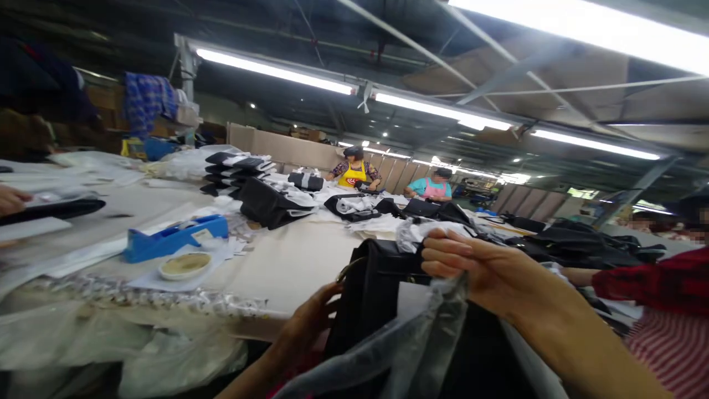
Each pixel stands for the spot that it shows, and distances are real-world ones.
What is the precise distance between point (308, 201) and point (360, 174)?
1117mm

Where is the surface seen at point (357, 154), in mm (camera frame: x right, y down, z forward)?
(22, -627, 1895)

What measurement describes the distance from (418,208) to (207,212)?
1.354 meters

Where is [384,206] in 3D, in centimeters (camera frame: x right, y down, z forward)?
(19.8, 7.4, 117.3)

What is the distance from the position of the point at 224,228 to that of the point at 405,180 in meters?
3.295

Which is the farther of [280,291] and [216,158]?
[216,158]

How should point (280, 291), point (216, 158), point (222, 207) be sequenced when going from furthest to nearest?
point (216, 158) > point (222, 207) > point (280, 291)

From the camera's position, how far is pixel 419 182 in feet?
7.590

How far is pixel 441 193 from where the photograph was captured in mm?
2250

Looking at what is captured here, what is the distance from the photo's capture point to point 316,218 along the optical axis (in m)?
0.900

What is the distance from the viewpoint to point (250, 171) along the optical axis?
104.3cm

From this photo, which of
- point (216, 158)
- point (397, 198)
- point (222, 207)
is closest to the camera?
point (222, 207)

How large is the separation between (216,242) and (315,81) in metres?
1.458

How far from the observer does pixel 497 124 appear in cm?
141.1

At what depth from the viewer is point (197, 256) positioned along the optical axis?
1.617 feet

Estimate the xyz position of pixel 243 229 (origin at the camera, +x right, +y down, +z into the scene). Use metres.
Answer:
(-0.436, 0.162, 0.672)

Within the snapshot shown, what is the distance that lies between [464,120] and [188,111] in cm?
215.8

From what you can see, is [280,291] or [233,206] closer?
[280,291]

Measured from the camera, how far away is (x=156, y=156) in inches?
66.67

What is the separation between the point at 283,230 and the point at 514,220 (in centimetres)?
257.9

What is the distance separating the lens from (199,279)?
42.3cm

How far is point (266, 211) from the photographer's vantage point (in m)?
0.658
